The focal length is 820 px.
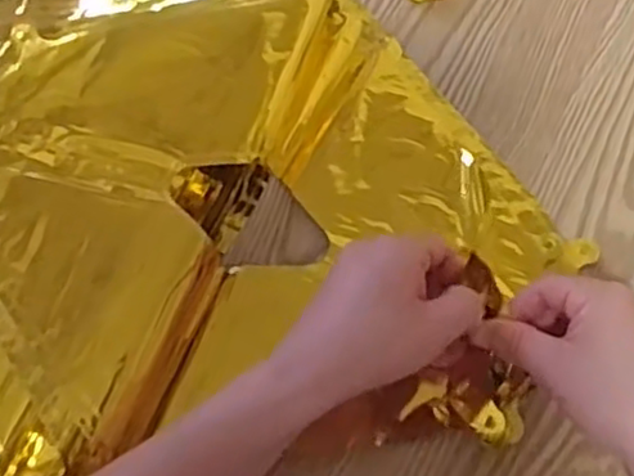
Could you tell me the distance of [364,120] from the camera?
0.499m

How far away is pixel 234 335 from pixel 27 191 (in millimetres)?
141

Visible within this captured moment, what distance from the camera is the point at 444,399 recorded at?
442 mm

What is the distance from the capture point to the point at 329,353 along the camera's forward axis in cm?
38.2

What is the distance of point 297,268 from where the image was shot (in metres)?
0.479

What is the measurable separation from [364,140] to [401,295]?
0.134 metres

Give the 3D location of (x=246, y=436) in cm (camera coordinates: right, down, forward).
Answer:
(-3.0, 8.6, 37.7)

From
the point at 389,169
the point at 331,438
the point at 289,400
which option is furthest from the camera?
the point at 389,169

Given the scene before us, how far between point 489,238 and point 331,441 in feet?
0.459

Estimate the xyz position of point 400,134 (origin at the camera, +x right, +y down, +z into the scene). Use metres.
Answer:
(0.051, -0.063, 0.495)

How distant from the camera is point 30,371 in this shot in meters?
0.450

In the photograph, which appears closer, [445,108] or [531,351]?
[531,351]

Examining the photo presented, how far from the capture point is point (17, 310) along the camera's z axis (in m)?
0.458

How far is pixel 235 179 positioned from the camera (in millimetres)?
489

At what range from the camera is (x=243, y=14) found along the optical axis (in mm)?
490

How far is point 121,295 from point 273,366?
0.115m

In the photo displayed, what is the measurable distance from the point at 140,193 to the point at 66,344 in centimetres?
8.7

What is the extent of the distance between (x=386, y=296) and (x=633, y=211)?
0.581 feet

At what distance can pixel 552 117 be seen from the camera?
495 mm

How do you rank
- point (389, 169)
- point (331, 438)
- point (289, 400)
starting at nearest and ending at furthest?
point (289, 400)
point (331, 438)
point (389, 169)

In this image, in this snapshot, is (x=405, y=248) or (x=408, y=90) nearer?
(x=405, y=248)

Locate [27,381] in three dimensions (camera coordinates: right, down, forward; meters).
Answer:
(-0.148, 0.072, 0.450)
